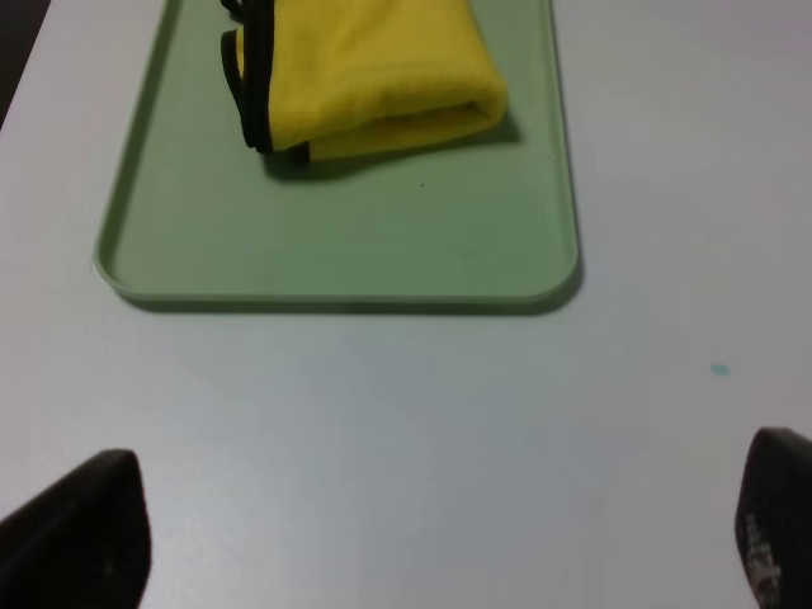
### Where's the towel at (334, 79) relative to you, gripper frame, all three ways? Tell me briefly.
4.9 cm to the left, 2.1 cm up and 38.1 cm forward.

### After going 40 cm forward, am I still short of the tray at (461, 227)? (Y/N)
N.

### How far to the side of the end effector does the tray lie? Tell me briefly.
Should be 2.7 cm to the right.

